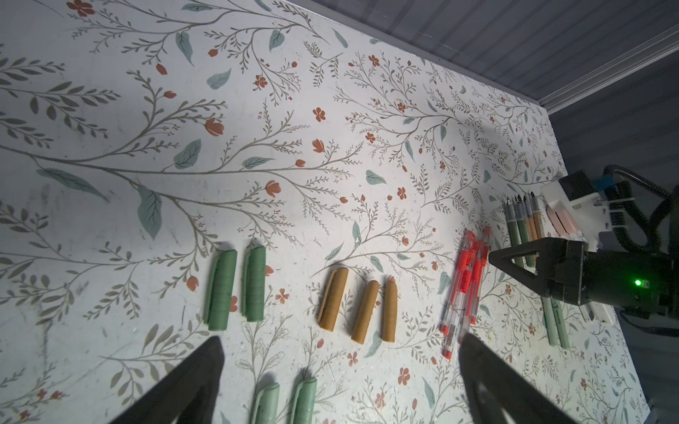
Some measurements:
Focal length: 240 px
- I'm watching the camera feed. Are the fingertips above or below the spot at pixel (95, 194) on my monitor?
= below
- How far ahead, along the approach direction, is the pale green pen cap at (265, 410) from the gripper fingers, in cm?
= 3.7
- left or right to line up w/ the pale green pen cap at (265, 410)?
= left
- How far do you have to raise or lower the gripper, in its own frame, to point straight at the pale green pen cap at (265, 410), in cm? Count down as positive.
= 12.2
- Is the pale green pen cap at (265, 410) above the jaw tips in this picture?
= no
